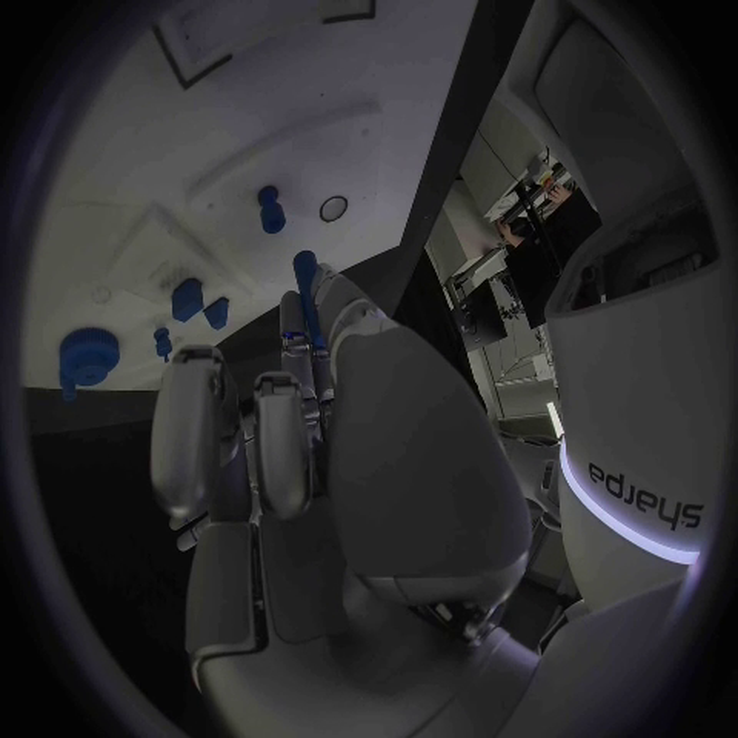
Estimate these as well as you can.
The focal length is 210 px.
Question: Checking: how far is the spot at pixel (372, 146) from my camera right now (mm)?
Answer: 99 mm

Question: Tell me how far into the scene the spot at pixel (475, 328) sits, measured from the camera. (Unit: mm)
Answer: 1326 mm

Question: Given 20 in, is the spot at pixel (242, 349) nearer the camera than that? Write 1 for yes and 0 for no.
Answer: 1

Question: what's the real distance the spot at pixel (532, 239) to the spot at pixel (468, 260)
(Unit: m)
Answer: 0.438 m

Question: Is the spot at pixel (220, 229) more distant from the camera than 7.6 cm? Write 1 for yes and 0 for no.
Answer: 1

